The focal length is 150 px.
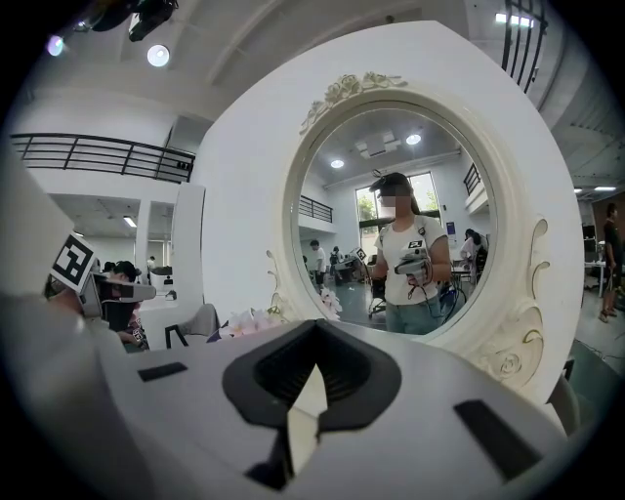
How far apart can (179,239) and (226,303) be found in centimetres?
86.5

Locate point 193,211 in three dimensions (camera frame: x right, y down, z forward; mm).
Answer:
(-1176, -371, 1160)

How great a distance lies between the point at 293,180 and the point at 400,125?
306mm

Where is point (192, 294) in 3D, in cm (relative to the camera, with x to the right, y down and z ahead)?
(-112.3, 40.7, 108.8)

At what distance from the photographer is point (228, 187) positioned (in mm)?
750

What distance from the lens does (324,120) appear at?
0.324 m

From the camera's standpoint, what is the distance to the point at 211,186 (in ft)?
3.450

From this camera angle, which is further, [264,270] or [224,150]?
[224,150]

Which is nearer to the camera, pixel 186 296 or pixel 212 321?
pixel 212 321

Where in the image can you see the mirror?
[391,225]

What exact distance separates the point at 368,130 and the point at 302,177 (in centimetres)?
21.9

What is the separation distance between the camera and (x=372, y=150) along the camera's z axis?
30.0 centimetres

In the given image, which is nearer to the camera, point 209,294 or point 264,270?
point 264,270

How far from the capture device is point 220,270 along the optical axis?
0.801 m

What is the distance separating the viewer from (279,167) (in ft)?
1.435

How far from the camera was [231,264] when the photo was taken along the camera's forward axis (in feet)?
2.197

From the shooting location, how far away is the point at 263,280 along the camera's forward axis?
0.487 m

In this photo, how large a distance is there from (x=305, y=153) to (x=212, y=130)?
2317 mm
